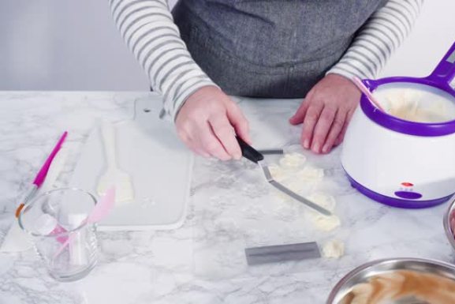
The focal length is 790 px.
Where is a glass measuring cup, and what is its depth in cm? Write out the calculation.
Pixel: (61, 230)
Edge pixels: (50, 191), (77, 279)
Size in the image = sqrt((77 - 50)^2 + (279 - 191)^2) = 92 px
Real size: about 10.8 cm
Distance = focal length * real size / size in the image = 790 * 10.8 / 92 = 92.7 cm
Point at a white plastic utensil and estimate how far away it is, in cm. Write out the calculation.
Pixel: (113, 169)
Edge pixels: (103, 121), (121, 202)
Size in the image = sqrt((121 - 103)^2 + (202 - 121)^2) = 83 px
Real size: about 10.8 cm
Distance = focal length * real size / size in the image = 790 * 10.8 / 83 = 102.8 cm
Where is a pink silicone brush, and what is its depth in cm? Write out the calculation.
Pixel: (42, 174)
Edge pixels: (16, 216), (66, 131)
Size in the image = sqrt((66 - 16)^2 + (216 - 131)^2) = 99 px
Real size: about 12.8 cm
Distance = focal length * real size / size in the image = 790 * 12.8 / 99 = 102.1 cm
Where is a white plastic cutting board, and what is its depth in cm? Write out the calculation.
Pixel: (144, 170)
Edge pixels: (135, 101), (155, 229)
Size in the image = sqrt((155 - 135)^2 + (229 - 101)^2) = 130 px
Real size: about 17.4 cm
Distance = focal length * real size / size in the image = 790 * 17.4 / 130 = 105.7 cm
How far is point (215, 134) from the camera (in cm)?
107.0
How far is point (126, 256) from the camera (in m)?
0.938
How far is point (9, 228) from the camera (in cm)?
96.2
